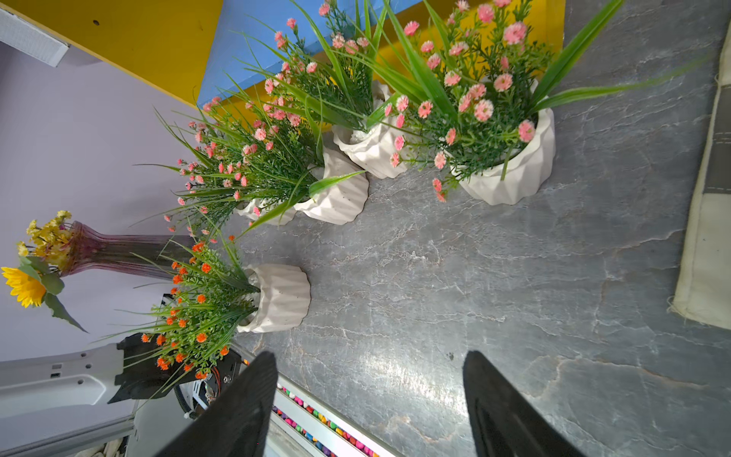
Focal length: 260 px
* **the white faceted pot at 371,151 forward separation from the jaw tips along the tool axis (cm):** 23.2
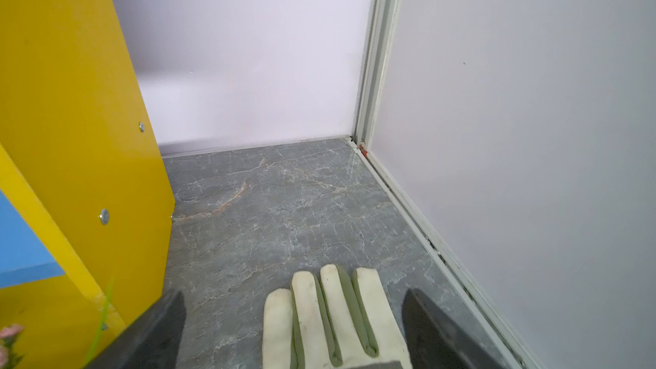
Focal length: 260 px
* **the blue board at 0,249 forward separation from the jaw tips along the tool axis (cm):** 4.9
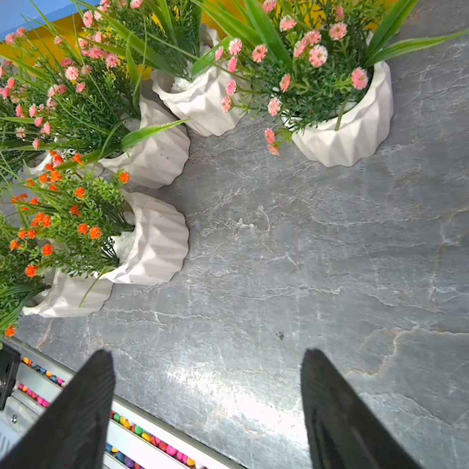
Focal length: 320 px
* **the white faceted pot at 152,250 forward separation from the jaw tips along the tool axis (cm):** 18.8
